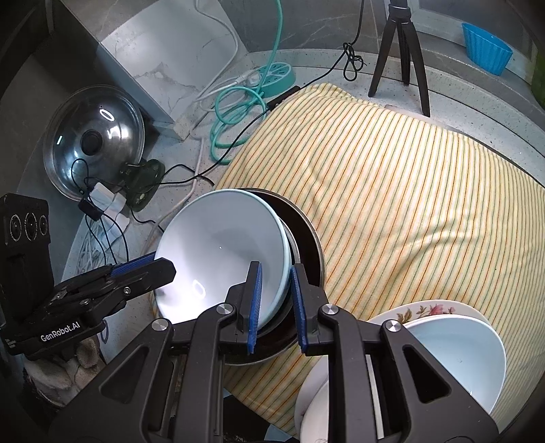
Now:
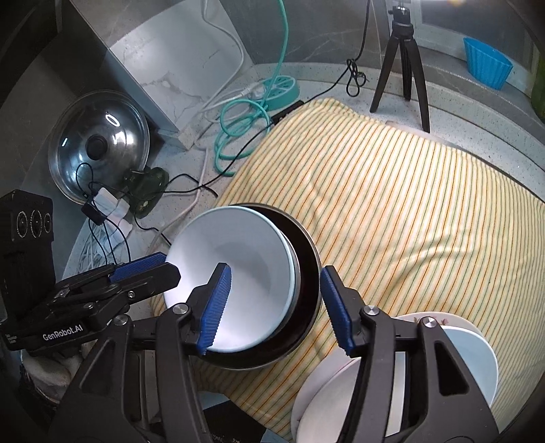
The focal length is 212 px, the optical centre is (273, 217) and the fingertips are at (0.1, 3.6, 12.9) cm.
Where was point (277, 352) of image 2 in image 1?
[280, 344]
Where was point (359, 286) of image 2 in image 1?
[362, 274]
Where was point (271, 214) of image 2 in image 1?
[269, 198]
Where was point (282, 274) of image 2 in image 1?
[279, 262]
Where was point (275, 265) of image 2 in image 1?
[272, 253]
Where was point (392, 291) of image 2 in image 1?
[397, 278]
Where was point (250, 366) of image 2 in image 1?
[249, 361]
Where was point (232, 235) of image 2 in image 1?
[227, 222]
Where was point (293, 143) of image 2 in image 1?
[290, 128]
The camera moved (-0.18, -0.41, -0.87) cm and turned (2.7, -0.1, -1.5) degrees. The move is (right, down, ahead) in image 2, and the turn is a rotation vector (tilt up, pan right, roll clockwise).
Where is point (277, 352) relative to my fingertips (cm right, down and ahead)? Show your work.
In image 1: (280, 344)
Lens distortion: too large to triangulate
Estimated depth ≈ 12.6 cm
Right of the camera ≈ 0.3 cm
Down from the camera ≈ 9.5 cm
Offset = (right, down, depth) − fingertips = (0.3, 9.5, 12.6) − (0.1, 3.6, 12.9) = (0.2, 5.9, -0.3) cm
Between the fingers? no
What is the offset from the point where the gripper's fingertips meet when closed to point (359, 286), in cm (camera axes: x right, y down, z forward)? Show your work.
In image 1: (362, 274)
Lens distortion: too large to triangulate
Estimated depth ≈ 18.5 cm
Right of the camera ≈ 8.3 cm
Down from the camera ≈ 6.8 cm
Offset = (right, down, depth) − fingertips = (8.3, 6.8, 18.5) − (0.1, 3.6, 12.9) = (8.2, 3.2, 5.6) cm
Between the fingers? no
